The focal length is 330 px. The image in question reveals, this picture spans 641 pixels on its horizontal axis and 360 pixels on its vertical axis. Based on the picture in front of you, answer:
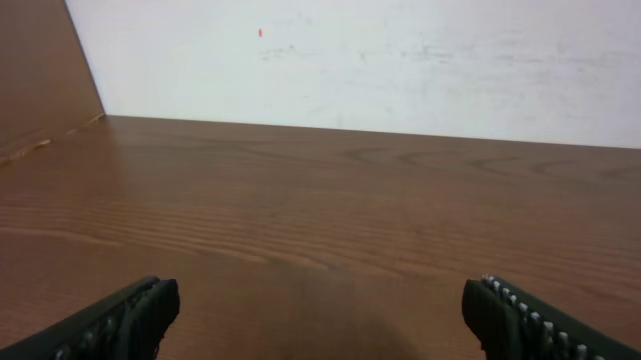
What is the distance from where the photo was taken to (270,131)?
2.007 ft

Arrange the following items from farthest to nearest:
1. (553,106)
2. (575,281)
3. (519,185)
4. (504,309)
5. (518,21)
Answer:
(553,106)
(518,21)
(519,185)
(575,281)
(504,309)

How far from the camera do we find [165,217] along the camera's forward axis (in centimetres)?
39.0

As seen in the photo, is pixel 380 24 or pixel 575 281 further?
pixel 380 24

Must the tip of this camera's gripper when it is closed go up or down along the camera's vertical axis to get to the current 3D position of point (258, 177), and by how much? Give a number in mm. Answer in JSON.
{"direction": "up", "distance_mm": 38}

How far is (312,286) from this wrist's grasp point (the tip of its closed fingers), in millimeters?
221

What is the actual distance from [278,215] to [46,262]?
241 mm

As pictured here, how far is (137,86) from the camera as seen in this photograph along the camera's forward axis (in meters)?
0.630

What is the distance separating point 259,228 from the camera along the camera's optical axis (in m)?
0.375

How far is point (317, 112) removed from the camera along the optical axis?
1.998 ft

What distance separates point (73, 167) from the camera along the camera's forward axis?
0.489 m

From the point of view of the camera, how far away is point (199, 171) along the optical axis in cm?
48.3

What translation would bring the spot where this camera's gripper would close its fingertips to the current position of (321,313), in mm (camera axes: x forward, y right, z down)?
(186, -1, 82)

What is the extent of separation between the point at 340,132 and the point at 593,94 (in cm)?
42.4

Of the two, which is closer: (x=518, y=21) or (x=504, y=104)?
(x=518, y=21)

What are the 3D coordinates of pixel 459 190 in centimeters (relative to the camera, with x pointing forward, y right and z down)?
(44.8, 18.8, 1.4)

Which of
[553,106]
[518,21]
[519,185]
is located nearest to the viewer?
[519,185]

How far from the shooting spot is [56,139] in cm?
57.0

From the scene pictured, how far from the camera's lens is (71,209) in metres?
0.401

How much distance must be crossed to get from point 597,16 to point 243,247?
59.5 cm

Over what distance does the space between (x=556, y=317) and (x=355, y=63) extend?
0.539 metres

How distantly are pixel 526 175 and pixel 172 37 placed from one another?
62.8 centimetres

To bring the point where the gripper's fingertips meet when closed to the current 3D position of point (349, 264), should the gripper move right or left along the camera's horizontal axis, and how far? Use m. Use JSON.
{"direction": "right", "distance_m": 0.027}

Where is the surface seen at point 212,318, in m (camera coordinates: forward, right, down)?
(0.276, -0.094, 0.118)

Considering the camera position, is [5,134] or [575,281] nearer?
[575,281]

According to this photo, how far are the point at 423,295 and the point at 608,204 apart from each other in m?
0.317

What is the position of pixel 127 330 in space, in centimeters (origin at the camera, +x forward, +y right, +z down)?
(7.1, -4.3, 3.3)
